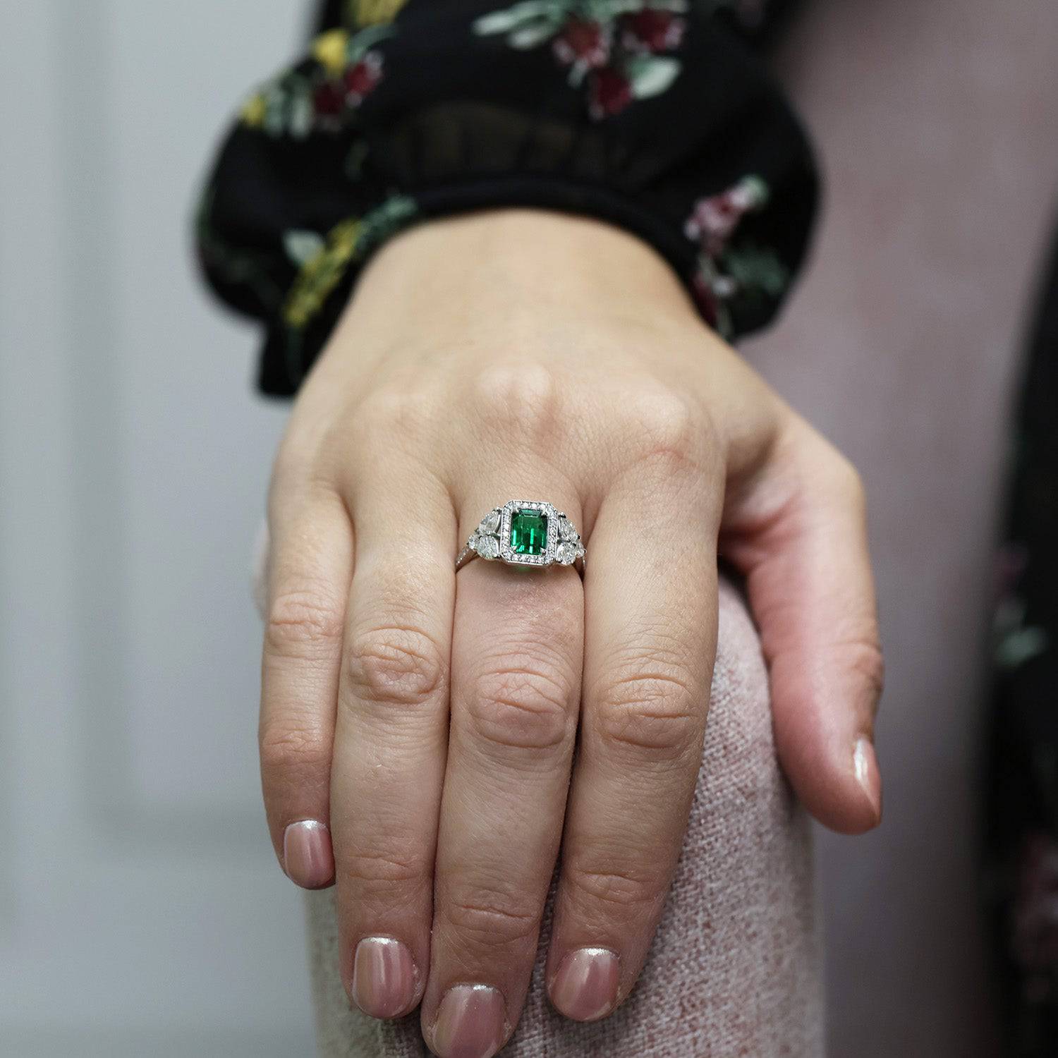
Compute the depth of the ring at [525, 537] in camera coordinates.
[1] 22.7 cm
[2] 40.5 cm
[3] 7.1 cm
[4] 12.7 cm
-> [1]
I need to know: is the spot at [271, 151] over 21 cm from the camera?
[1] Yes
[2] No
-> [1]
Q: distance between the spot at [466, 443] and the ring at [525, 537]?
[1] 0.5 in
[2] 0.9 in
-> [2]
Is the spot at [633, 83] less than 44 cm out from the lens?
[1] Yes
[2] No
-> [1]
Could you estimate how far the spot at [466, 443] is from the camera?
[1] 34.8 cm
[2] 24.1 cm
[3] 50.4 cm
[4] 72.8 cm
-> [2]
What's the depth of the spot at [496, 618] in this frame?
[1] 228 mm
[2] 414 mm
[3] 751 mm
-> [1]
